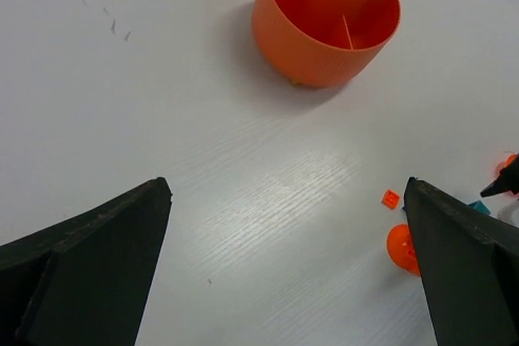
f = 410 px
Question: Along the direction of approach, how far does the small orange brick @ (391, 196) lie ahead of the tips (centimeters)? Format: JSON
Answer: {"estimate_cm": 16.1}

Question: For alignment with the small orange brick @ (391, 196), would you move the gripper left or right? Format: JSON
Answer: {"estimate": "right"}

